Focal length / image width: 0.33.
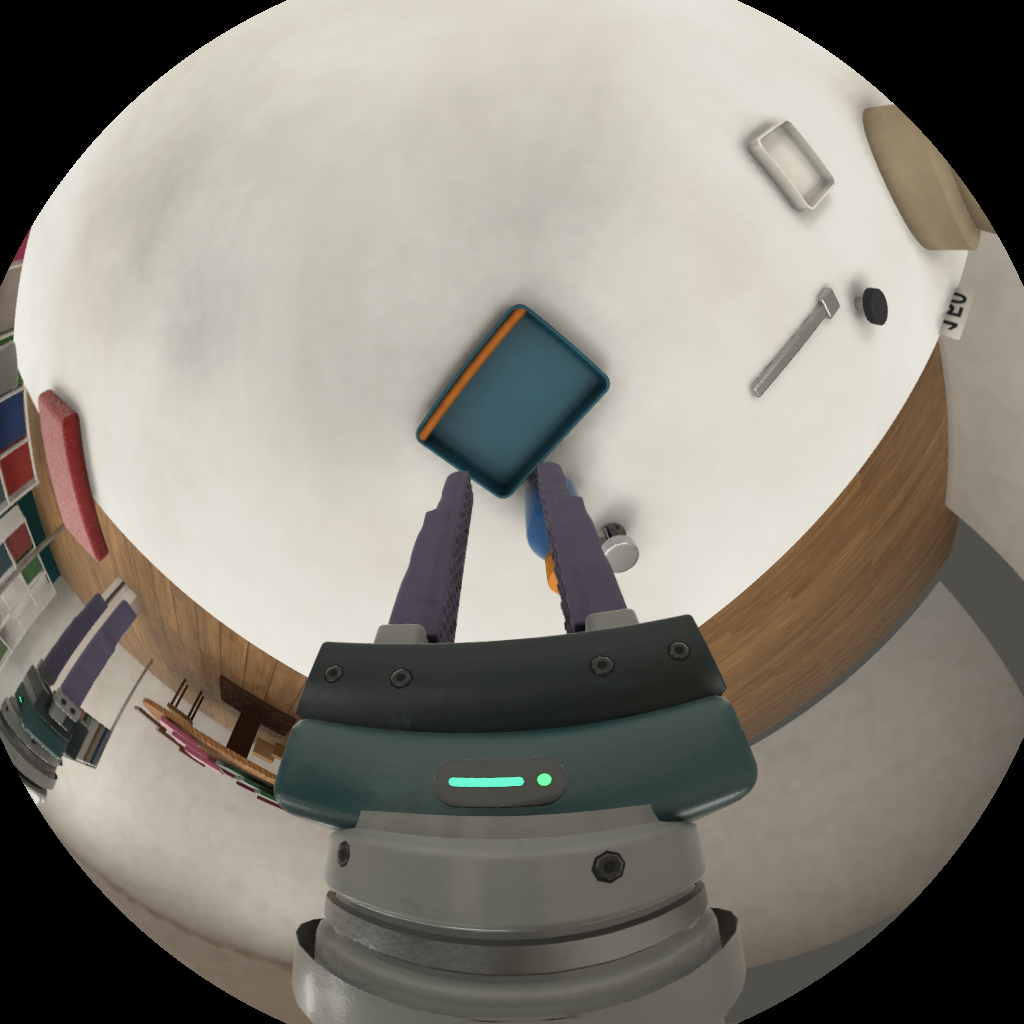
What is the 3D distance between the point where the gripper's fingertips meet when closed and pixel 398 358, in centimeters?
17.3

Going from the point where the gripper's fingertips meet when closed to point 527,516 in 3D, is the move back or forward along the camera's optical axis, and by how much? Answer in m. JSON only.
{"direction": "forward", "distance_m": 0.108}

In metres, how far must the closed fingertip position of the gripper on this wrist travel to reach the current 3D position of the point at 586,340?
0.17

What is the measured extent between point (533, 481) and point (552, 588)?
116 mm

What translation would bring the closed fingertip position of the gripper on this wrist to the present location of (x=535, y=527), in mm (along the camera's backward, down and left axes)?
(-87, 27, -21)

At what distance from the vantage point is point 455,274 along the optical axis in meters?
0.22

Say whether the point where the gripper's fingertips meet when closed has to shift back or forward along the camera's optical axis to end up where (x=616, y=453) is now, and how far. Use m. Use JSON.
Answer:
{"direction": "forward", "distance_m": 0.134}

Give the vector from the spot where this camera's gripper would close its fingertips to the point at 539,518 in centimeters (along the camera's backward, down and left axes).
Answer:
(-8.7, 2.0, -2.4)

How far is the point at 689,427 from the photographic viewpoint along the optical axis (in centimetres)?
28.7

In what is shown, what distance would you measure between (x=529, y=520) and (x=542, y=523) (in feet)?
0.06

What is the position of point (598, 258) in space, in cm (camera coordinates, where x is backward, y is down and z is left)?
(-21.3, -20.5, -7.0)

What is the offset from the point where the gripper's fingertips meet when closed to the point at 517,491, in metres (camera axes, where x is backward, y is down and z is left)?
(-0.154, -0.005, -0.009)

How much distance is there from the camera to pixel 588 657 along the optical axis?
2.22 inches

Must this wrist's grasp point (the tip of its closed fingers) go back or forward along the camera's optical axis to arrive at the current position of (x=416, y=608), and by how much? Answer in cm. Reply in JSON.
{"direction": "back", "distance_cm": 8.3}

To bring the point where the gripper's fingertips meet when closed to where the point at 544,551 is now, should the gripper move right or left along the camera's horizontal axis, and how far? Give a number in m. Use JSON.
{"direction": "right", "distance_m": 0.027}

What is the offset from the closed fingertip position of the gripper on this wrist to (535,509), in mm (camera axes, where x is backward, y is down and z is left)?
(-99, 13, -22)

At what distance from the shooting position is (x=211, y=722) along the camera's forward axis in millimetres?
3182

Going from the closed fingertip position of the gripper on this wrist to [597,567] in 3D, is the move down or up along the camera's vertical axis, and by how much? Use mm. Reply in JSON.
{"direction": "down", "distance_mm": 31}

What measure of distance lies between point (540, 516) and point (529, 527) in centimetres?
1.3

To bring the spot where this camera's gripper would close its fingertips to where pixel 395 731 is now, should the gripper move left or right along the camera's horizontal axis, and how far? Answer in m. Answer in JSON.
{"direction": "left", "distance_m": 0.016}
